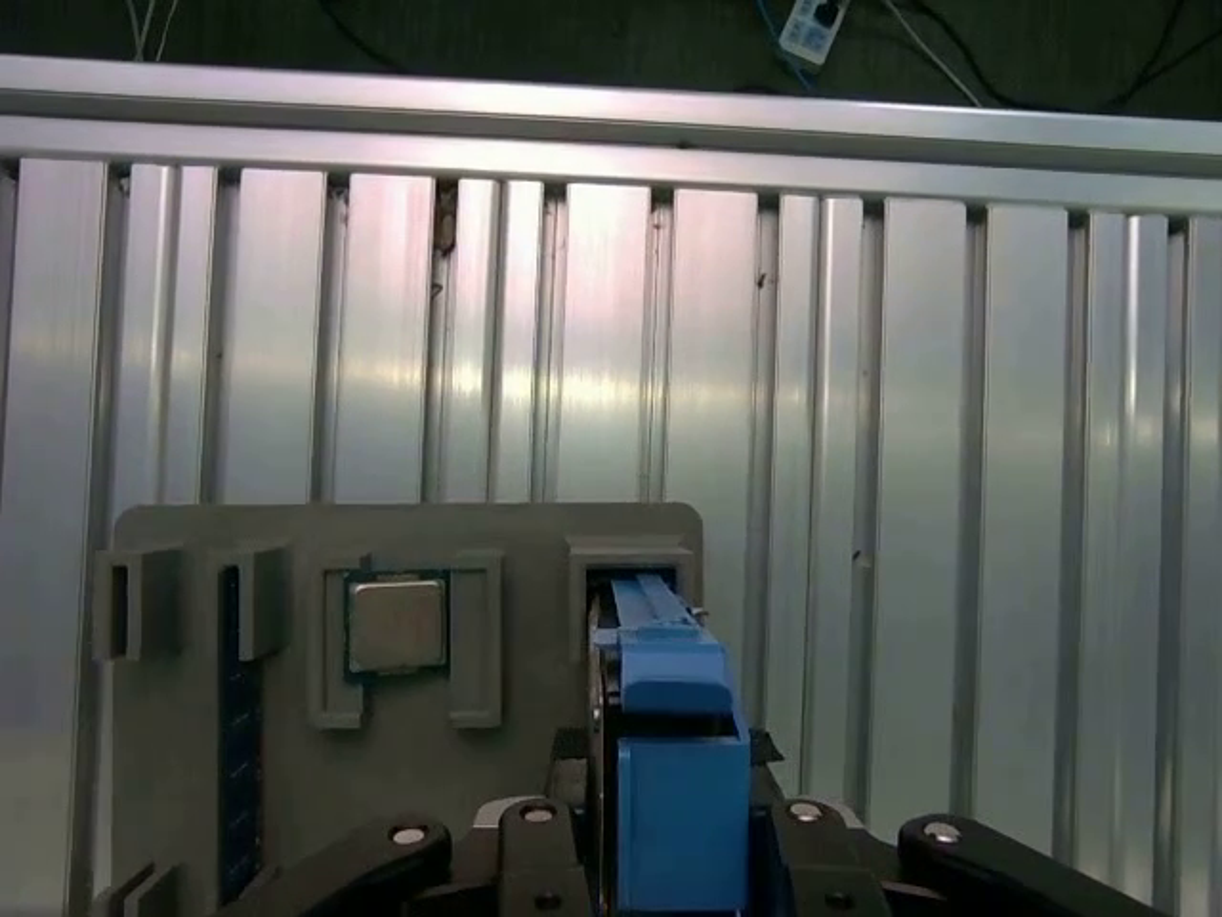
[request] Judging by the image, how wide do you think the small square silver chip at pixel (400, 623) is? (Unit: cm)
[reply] 3.2 cm.
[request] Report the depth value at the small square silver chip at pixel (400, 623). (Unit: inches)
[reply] 10.1 in.
